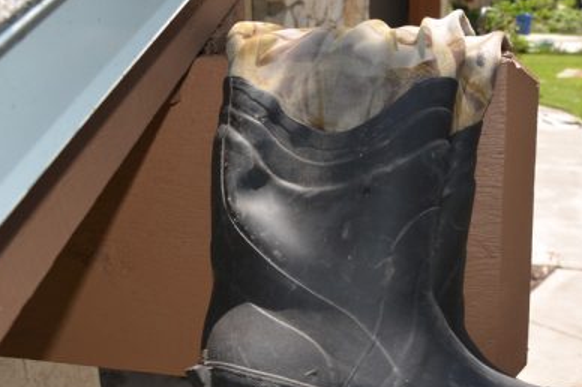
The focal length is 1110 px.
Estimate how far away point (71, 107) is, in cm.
69.5
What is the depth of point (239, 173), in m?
0.843
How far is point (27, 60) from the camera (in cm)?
65.6
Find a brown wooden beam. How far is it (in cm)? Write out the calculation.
Pixel: (170, 240)
Edge pixels: (44, 281), (530, 200)
Apparent size = √((530 - 44)² + (281 - 200)²) = 493 px
True size ≈ 43.6 cm
Depth = focal length · true size / apparent size = 1110 · 43.6 / 493 = 98.2 cm
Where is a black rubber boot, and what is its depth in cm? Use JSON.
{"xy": [365, 312], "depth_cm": 78.7}
